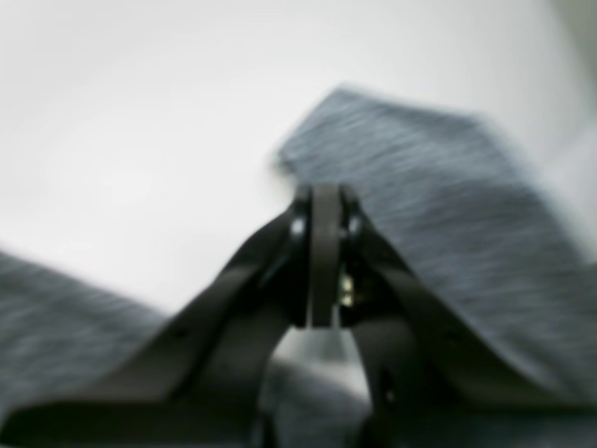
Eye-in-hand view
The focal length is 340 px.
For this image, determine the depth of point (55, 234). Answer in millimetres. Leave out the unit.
127
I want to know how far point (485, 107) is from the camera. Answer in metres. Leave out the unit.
0.225
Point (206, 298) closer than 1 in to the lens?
no
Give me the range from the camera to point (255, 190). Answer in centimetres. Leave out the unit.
15.6
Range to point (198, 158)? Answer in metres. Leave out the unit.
0.152
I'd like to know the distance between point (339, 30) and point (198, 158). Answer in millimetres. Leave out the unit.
125
